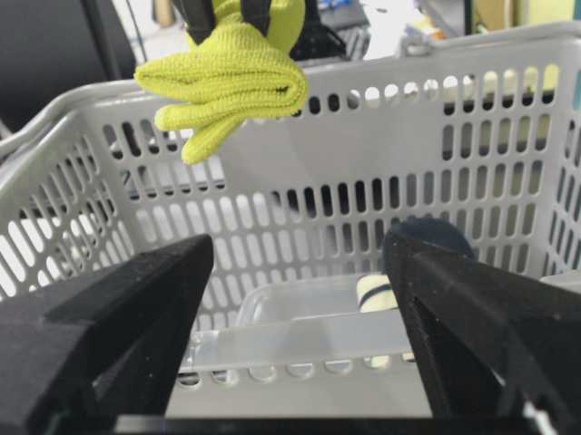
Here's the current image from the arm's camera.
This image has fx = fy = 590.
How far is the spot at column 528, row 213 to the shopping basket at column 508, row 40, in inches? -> Around 6.2in, point to point.
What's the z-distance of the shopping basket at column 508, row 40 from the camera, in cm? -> 43.1cm from the camera.
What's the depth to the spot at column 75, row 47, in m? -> Maybe 0.965m.
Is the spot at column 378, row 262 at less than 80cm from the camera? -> Yes.
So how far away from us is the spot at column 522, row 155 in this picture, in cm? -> Its depth is about 48.1cm.
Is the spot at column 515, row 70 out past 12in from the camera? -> Yes.
